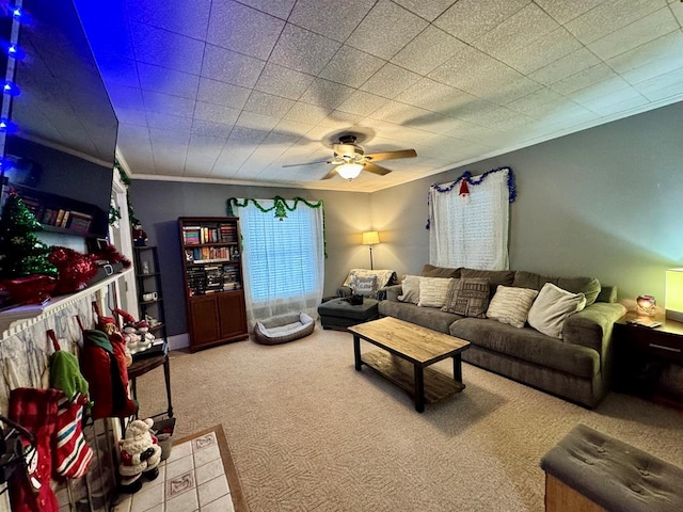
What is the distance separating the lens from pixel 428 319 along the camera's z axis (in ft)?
11.3

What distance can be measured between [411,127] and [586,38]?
127 centimetres

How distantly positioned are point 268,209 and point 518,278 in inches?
146

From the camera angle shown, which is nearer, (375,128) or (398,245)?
(375,128)

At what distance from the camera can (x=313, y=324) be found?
14.0 feet

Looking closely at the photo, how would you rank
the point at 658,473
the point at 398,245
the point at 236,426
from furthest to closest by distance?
1. the point at 398,245
2. the point at 236,426
3. the point at 658,473

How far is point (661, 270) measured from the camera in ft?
8.14

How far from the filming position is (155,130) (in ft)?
7.72

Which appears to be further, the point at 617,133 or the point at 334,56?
the point at 617,133

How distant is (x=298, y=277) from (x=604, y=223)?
4117 mm

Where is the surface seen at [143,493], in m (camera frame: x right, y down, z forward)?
(-1.14, 1.37, 1.59)

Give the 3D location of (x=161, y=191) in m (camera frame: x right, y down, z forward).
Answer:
(-2.51, -0.90, 3.84)

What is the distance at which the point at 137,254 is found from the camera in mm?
3656

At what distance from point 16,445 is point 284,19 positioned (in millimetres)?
1732

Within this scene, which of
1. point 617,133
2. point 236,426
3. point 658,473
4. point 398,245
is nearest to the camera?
point 658,473

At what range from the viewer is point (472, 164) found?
3904mm

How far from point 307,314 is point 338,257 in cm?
124

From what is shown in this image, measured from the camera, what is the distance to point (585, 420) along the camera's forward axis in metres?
2.05

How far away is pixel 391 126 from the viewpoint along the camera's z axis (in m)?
2.52

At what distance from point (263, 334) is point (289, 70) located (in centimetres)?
325

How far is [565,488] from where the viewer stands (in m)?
1.21

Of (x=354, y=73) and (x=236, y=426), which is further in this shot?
(x=236, y=426)

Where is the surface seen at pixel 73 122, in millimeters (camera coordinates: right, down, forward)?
(-1053, -526, 1082)
